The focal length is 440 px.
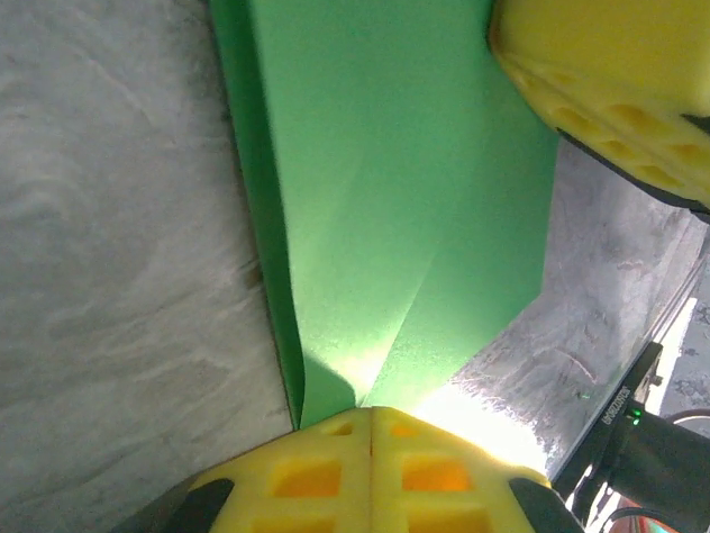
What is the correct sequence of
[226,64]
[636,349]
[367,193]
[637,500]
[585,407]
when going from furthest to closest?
1. [636,349]
2. [637,500]
3. [585,407]
4. [367,193]
5. [226,64]

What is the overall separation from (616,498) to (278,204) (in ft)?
1.243

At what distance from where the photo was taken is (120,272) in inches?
1.99

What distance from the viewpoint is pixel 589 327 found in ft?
0.676

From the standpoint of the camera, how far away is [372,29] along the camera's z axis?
6.4cm

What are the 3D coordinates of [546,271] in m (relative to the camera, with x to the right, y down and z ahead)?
(0.064, 0.002, 0.145)

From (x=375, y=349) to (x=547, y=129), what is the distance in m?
0.076

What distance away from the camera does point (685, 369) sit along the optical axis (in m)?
0.565

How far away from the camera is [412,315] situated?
9.3 cm

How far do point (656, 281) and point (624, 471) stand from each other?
131 millimetres

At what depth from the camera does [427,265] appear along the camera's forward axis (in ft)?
0.301

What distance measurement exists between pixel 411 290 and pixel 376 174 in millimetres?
27

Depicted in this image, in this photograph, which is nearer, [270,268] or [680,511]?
[270,268]

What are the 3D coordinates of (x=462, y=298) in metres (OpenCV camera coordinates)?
(0.026, 0.008, 0.106)

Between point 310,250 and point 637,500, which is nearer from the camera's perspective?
point 310,250

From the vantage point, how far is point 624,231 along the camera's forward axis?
7.90 inches

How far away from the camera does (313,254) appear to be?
0.068m

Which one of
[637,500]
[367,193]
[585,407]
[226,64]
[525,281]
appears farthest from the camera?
[637,500]

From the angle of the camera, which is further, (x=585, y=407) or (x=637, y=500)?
(x=637, y=500)

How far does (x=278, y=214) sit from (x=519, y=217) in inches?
3.07

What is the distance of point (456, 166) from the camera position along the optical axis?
0.089 meters

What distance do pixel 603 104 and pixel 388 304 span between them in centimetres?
5.4

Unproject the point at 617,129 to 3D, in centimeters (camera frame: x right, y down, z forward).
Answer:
(5.2, -2.7, 8.6)
